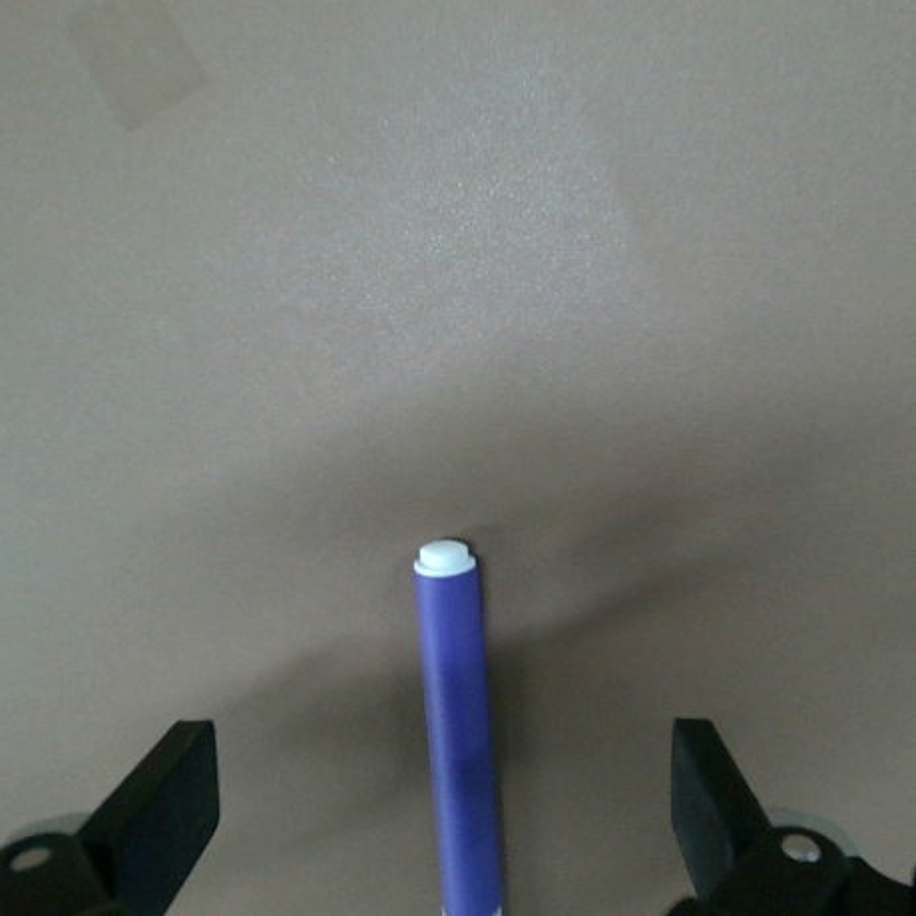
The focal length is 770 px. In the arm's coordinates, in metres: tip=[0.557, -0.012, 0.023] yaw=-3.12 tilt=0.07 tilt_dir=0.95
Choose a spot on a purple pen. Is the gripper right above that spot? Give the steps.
Purple pen: at (445, 576)
Spot straight below the gripper: (454, 692)
Offset right in the picture ≈ -0.001 m
Offset up in the picture ≈ 0.028 m
Picture right, in the arm's axes = (cos(yaw), sin(yaw)) = (cos(-3.12), sin(-3.12)) = (-1.000, -0.022)
Picture up, in the arm's axes = (-sin(yaw), cos(yaw)) = (0.022, -1.000)
Move = offset right × picture right + offset up × picture up = -0.001 × (-1.000, -0.022) + 0.028 × (0.022, -1.000) = (0.002, -0.028) m
Target = tip + move = (0.557, -0.012) + (0.002, -0.028) = (0.559, -0.040) m
Length of the move = √(0.002² + (-0.028)²) = 0.028 m
Lined up (within 0.02 m)? 0.028 ≥ 0.02, so no
